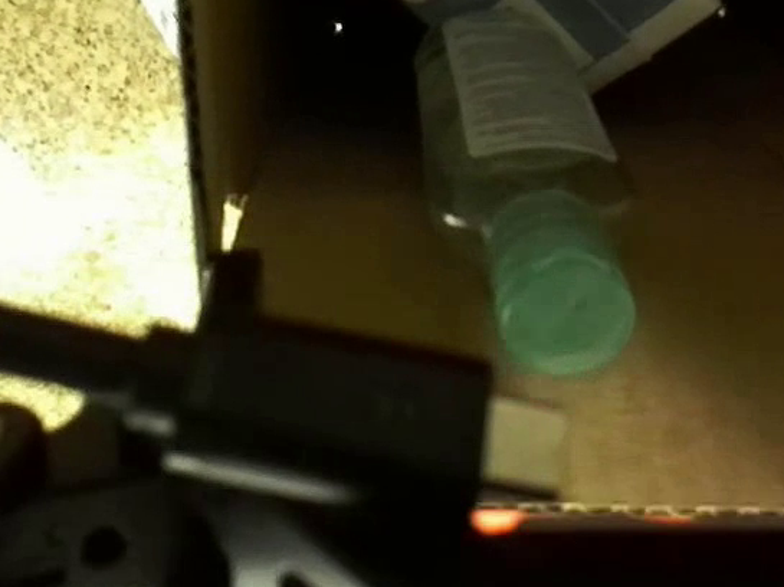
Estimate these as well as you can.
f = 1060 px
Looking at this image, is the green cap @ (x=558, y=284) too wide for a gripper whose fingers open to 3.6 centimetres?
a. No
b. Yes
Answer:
a
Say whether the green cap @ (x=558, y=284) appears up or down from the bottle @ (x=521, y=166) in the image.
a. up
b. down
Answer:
b
